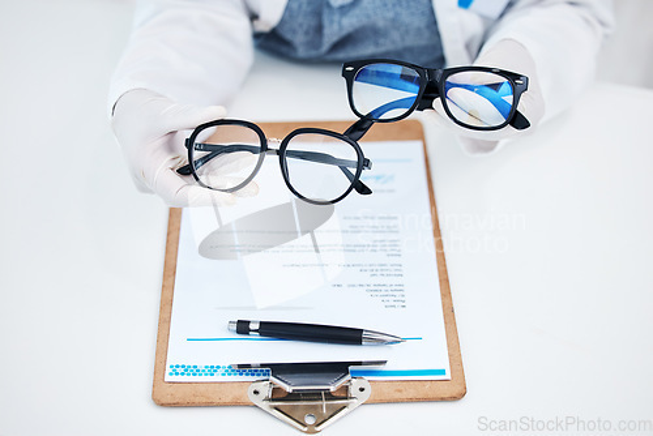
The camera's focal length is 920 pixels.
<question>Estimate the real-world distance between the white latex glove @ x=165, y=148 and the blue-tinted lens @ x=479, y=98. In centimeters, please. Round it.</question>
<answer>25 cm</answer>
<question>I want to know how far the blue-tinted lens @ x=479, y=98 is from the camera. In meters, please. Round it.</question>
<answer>0.72 m</answer>
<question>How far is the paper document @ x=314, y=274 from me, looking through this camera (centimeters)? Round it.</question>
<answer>74 cm</answer>
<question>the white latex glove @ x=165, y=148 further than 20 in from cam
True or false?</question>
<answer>true</answer>
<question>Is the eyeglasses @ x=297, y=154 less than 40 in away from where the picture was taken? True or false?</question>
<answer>true</answer>
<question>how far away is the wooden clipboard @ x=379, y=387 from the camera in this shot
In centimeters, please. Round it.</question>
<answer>68 cm</answer>
